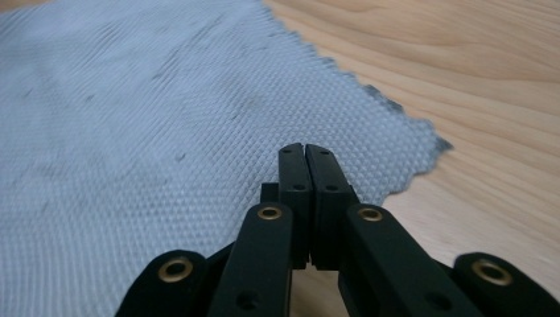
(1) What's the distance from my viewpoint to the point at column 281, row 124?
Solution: 0.122 m
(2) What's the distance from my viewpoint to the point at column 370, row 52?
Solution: 0.148 m
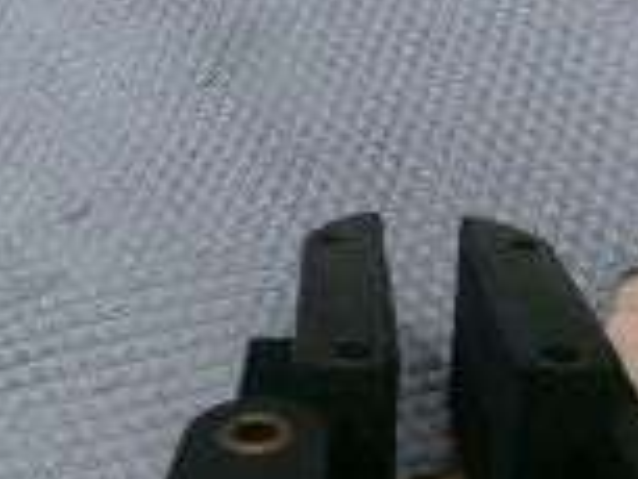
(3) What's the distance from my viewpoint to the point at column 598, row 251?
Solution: 0.109 m
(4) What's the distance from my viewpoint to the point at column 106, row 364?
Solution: 0.103 m
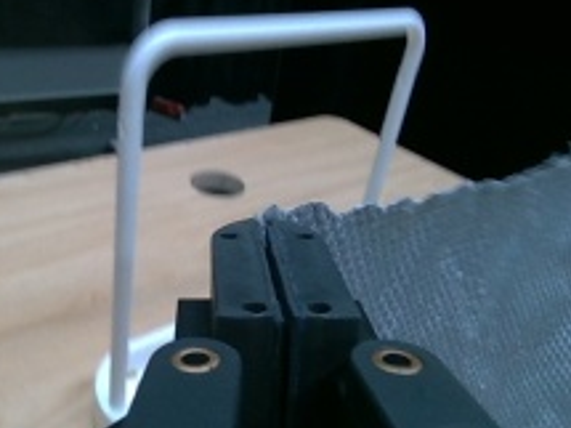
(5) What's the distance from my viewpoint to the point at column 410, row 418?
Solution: 0.062 m
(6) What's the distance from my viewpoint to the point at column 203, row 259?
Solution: 0.412 m
